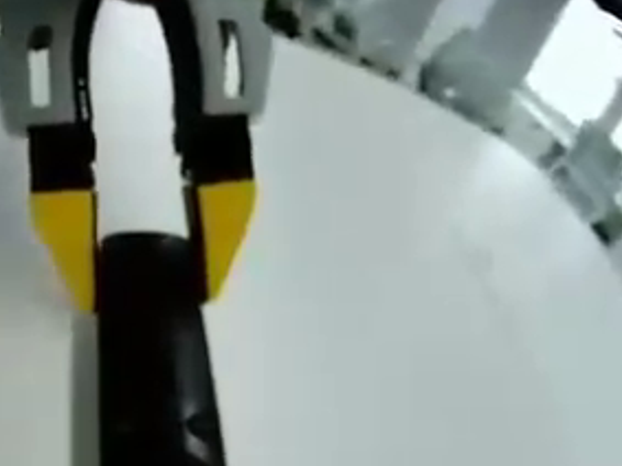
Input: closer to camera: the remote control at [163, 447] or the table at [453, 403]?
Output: It's the remote control.
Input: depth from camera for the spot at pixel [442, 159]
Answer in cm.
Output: Its depth is about 58.3 centimeters.
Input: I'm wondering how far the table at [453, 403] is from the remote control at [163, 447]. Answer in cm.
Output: Roughly 19.3 centimeters.
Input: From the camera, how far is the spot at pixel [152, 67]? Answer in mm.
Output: 412 millimeters.
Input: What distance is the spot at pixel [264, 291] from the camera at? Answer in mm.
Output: 239 millimeters, roughly.
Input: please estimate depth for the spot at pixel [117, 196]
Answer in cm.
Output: Estimated at 24.2 centimeters.
